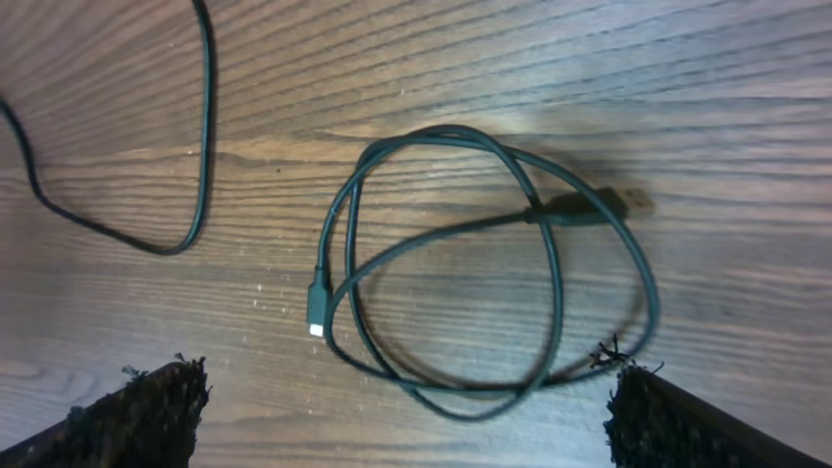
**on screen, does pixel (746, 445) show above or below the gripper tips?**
below

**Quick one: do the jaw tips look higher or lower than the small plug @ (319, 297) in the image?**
lower

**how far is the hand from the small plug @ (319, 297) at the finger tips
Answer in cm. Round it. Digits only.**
14

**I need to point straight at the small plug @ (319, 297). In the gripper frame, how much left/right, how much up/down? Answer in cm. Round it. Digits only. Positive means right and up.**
(-5, -5)

